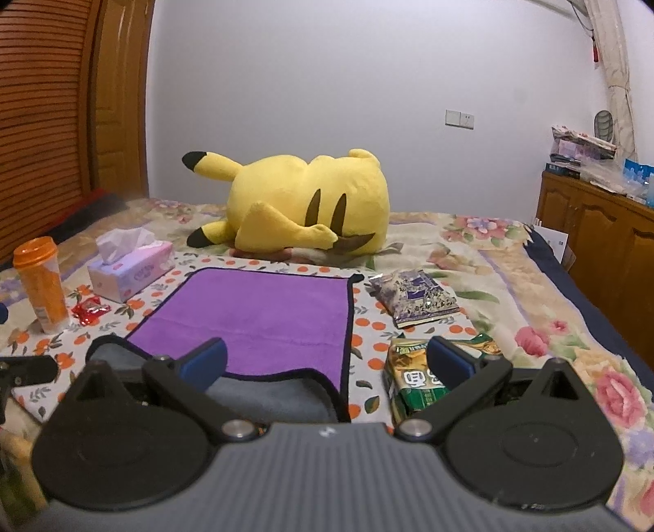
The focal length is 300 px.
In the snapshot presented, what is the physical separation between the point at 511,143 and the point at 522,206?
40.3 centimetres

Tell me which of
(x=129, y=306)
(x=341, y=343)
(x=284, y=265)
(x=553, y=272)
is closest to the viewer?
(x=341, y=343)

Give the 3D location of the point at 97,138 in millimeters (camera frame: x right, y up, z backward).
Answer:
(-1329, 747, -1240)

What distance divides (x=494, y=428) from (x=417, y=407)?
21.8 centimetres

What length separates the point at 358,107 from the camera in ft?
4.959

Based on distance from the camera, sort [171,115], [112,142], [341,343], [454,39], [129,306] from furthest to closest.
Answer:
[171,115] → [112,142] → [454,39] → [129,306] → [341,343]

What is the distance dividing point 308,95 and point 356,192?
121.6cm

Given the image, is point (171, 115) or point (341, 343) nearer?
point (341, 343)

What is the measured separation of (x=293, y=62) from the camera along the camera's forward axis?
1.435m

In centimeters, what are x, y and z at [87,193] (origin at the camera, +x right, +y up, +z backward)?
(-85.7, 26.6, -79.7)

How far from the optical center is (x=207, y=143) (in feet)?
5.528

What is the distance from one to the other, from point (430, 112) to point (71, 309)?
5.780 feet

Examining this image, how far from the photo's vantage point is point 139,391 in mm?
76

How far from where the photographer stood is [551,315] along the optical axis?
48.1cm

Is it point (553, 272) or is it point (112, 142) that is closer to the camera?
point (553, 272)

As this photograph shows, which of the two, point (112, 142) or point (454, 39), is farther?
point (112, 142)

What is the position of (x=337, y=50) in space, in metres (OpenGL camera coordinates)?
(0.051, 1.230, -1.381)

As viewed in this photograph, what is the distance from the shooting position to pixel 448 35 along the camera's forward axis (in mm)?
1252

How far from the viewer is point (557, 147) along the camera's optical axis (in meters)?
1.327

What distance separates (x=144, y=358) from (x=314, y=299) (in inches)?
10.76

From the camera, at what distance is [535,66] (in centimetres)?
120.6

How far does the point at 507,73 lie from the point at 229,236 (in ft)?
5.813

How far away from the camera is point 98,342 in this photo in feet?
0.900
